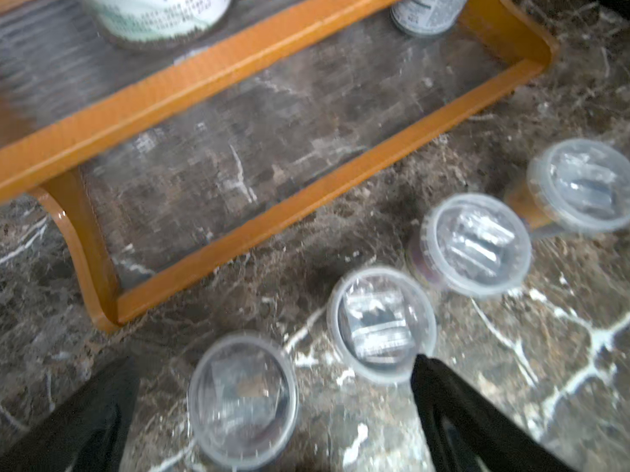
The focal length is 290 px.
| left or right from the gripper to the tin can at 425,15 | right |
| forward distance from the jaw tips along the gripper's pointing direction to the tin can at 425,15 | 0.290 meters |
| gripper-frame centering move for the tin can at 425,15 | 0.158 meters right, then 0.122 meters up |
